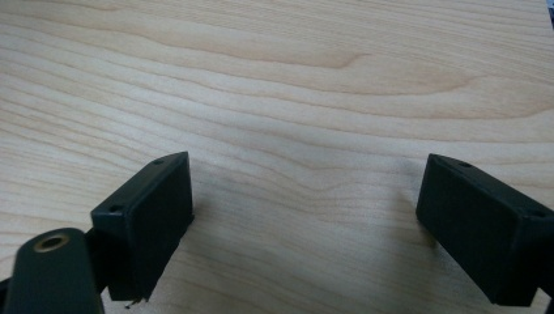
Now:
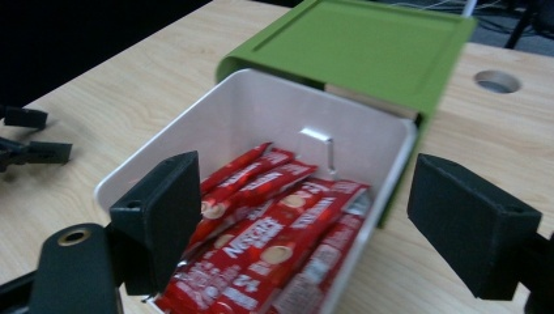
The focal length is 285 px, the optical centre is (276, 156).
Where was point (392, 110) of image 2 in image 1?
out of view
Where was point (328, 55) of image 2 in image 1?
out of view
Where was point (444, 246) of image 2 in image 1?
on the gripper
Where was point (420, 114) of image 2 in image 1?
out of view
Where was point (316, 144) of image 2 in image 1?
out of view
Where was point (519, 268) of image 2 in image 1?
on the gripper
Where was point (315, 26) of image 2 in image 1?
out of view
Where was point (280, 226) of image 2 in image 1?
out of view
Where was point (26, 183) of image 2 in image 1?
out of view
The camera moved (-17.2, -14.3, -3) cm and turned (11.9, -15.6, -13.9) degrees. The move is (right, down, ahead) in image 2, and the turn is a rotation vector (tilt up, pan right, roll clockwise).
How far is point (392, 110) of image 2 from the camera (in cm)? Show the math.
In image 1: out of view, so can't triangulate
Depth by eye ≈ 16.1 cm
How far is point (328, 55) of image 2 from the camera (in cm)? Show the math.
In image 1: out of view, so can't triangulate
Depth by eye ≈ 19.4 cm
